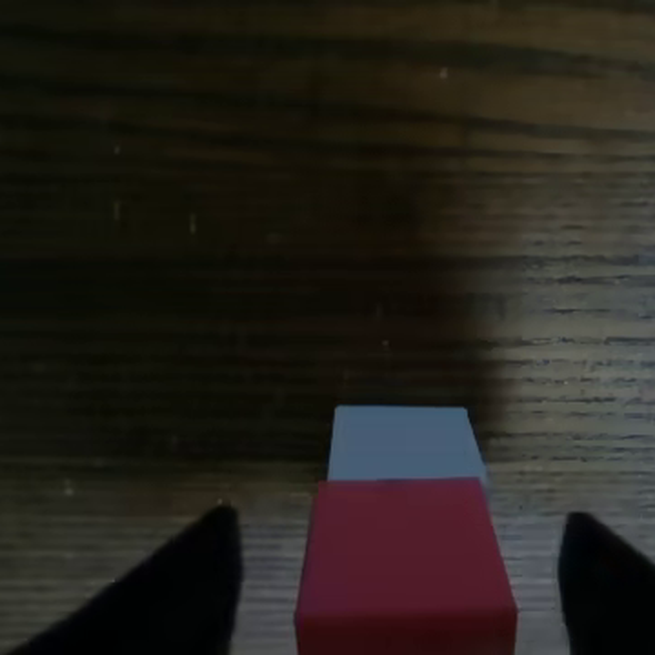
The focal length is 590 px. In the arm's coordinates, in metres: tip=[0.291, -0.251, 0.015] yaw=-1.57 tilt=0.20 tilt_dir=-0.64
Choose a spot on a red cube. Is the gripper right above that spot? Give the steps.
Red cube: pixel (403, 579)
Where the gripper would land: (387, 466)
Error right in the picture ≈ 0.000 m
Error up in the picture ≈ 0.012 m (measured parallel to the ground, though from here the point appears below the landing spot)
Picture right, in the arm's axes = (cos(yaw), sin(yaw)) = (cos(-1.57), sin(-1.57)) = (0.001, -1.000)
Picture up, in the arm's axes = (-sin(yaw), cos(yaw)) = (1.000, 0.001)
Move = error right × picture right + error up × picture up = 0.000 × (0.001, -1.000) + 0.012 × (1.000, 0.001) = (0.012, 0.000) m
Goal = tip + move = (0.291, -0.251) + (0.012, 0.000) = (0.303, -0.251) m
Length of the move = √(0.012² + 0.000²) = 0.012 m
Lined up (within 0.02 m)? 0.012 < 0.02, so yes
